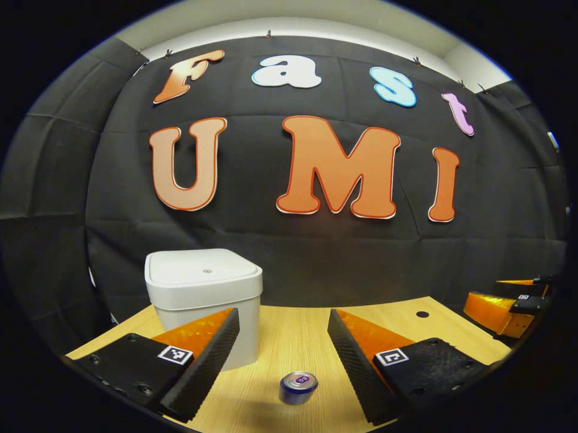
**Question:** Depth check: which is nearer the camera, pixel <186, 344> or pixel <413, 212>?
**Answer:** pixel <186, 344>

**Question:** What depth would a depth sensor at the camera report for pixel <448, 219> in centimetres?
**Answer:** 54.6 centimeters

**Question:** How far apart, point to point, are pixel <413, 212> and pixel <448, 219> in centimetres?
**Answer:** 19.2 centimeters

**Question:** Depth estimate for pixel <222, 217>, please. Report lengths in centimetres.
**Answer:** 54.0 centimeters

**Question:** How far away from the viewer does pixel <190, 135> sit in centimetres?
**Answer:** 49.7 centimeters

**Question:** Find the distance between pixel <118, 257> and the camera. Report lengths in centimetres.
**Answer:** 52.8 centimeters

